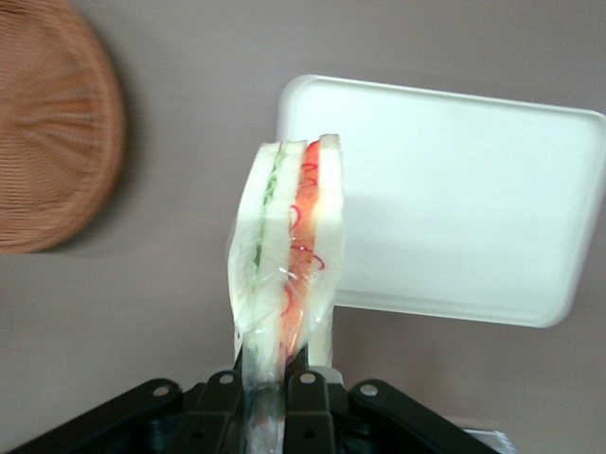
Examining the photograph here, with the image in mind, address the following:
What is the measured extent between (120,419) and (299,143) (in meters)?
0.159

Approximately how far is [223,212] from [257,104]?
0.433 ft

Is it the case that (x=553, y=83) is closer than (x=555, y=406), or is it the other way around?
(x=553, y=83)

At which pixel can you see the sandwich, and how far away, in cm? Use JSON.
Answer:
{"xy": [289, 246], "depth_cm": 14.7}

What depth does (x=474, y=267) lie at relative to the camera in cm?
45.6

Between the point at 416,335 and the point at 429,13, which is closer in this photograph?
the point at 429,13

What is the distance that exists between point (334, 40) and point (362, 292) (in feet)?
0.977

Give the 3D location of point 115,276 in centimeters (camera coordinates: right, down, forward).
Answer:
(-24.1, 5.7, 46.2)

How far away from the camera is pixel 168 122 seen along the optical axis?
42.2 centimetres

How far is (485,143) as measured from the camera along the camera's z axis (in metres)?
0.425

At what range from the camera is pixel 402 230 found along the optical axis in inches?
17.61

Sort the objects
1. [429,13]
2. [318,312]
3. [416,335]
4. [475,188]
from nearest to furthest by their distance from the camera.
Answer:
[318,312]
[429,13]
[475,188]
[416,335]

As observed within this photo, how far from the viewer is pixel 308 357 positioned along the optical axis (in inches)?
5.41

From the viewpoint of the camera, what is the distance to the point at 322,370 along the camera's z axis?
13.1 cm

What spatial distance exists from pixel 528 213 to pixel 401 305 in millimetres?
189

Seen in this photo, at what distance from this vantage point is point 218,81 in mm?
414

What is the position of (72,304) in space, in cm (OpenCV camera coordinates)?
(-30.0, 9.3, 47.0)

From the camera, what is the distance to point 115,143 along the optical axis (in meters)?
0.372

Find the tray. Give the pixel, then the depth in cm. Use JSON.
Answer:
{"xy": [454, 207], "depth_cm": 44.1}
